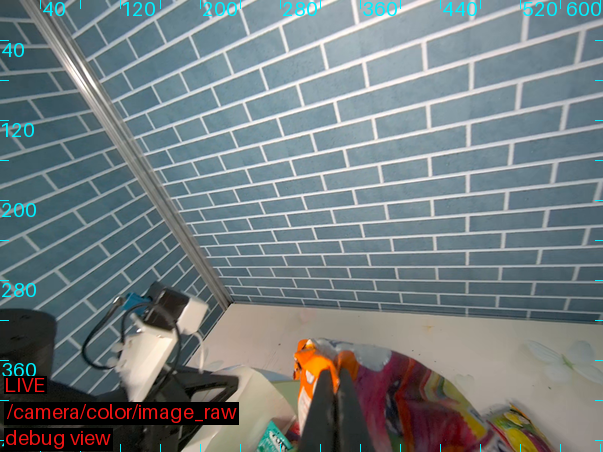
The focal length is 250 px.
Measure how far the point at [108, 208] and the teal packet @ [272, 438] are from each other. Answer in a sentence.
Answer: The real-world distance between the point at [108, 208] and the teal packet @ [272, 438] is approximately 25.3 inches.
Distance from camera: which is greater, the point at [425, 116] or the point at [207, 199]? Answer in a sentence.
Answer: Between the point at [425, 116] and the point at [207, 199], the greater distance from the camera belongs to the point at [207, 199].
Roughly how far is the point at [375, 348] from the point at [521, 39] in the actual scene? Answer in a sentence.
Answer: The straight-line distance between the point at [375, 348] and the point at [521, 39] is 17.3 inches.
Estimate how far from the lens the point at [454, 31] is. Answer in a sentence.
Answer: The camera is separated from the point at [454, 31] by 13.6 inches.
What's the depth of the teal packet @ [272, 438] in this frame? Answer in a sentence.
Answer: In this image, the depth of the teal packet @ [272, 438] is roughly 11.7 inches.
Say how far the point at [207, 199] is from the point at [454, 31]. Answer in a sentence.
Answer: The distance of the point at [207, 199] from the point at [454, 31] is about 25.2 inches.
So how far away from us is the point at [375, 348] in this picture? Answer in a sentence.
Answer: The distance from the camera to the point at [375, 348] is 4.5 inches.
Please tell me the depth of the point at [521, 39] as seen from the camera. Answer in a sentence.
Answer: The estimated depth of the point at [521, 39] from the camera is 12.5 inches.
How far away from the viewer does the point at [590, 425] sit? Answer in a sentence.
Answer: The estimated depth of the point at [590, 425] from the camera is 13.2 inches.
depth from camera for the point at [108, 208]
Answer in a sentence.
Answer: In camera coordinates, the point at [108, 208] has a depth of 27.1 inches.
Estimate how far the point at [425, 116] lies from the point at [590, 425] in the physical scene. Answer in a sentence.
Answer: The real-world distance between the point at [590, 425] and the point at [425, 116] is approximately 21.0 inches.
